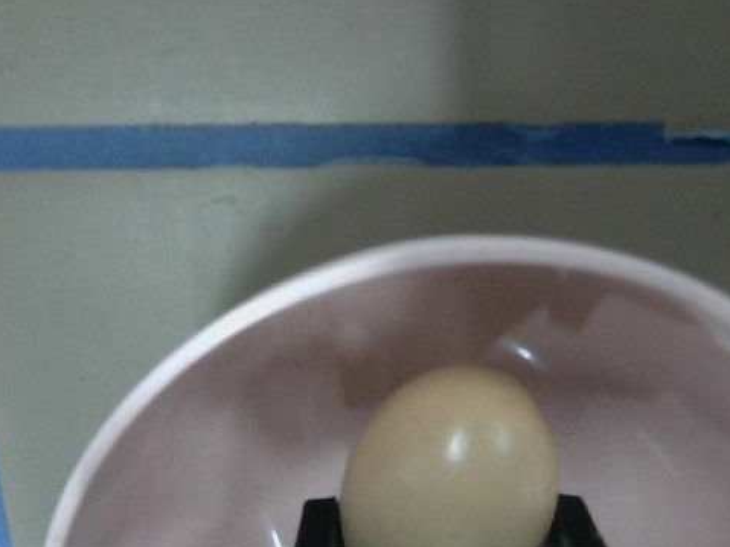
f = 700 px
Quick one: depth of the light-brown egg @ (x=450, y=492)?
~0.140 m
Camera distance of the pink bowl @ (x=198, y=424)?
~0.159 m
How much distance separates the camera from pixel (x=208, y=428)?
~0.161 m
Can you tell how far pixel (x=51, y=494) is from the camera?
~0.190 m
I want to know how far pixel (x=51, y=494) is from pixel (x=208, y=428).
~0.061 m
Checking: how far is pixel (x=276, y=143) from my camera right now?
~0.164 m
